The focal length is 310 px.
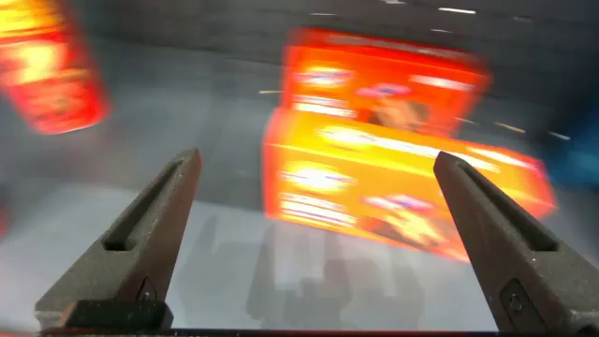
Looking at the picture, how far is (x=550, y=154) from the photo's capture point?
1.223 ft

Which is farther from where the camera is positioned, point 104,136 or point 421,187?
point 104,136

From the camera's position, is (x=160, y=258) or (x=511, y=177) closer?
(x=160, y=258)

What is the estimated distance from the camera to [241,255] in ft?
0.897

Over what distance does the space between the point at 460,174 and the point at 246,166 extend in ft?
0.881

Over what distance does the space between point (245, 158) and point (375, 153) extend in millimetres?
173

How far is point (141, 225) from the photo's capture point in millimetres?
83

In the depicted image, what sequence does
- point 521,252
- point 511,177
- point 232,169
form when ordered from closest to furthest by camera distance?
point 521,252 → point 511,177 → point 232,169

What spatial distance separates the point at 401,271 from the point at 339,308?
68 millimetres

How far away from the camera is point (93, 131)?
1.214 ft

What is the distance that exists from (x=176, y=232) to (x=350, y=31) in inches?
13.25

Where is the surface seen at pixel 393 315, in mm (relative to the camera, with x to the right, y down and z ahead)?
(76, 119, 246)

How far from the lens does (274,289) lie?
25.3 centimetres

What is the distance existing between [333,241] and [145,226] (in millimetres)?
226

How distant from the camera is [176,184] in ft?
0.323

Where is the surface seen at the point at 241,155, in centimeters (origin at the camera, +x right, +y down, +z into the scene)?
(-6.6, -1.4, 35.8)

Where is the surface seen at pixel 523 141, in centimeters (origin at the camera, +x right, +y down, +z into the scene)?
(29.6, -3.4, 40.2)

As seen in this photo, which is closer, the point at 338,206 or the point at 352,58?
the point at 338,206

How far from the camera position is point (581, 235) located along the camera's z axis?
312 mm

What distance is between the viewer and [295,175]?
251mm

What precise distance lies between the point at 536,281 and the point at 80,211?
34.7 cm

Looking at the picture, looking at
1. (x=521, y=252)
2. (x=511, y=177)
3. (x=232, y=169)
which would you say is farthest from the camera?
(x=232, y=169)

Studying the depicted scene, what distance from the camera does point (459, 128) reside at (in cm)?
42.5
